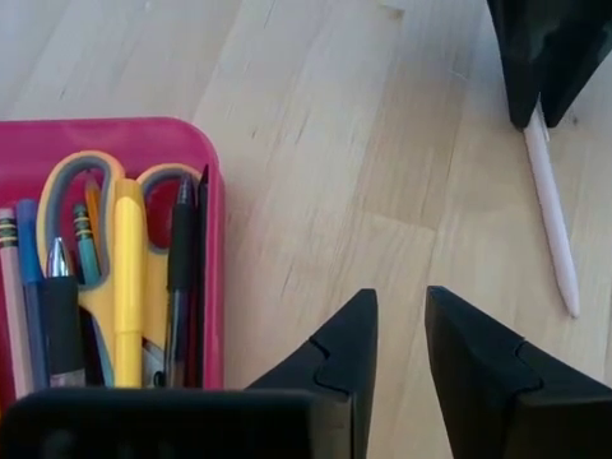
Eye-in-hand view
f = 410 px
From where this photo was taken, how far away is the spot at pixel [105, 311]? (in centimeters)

18.3

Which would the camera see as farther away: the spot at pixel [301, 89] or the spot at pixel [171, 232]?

spot at pixel [301, 89]

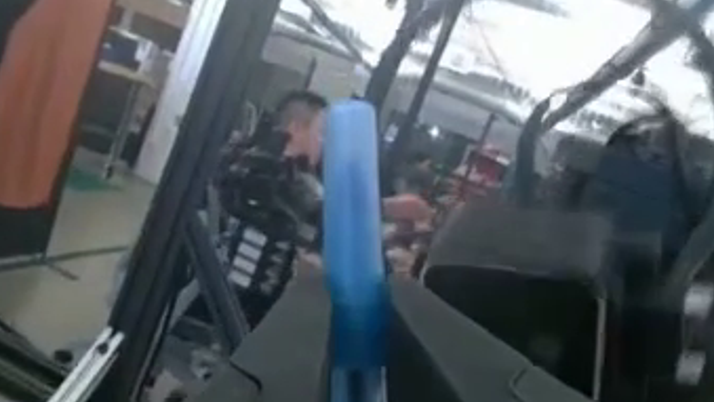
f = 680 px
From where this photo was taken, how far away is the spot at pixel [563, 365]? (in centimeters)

19.3

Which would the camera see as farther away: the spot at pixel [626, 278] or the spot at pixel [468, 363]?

spot at pixel [626, 278]

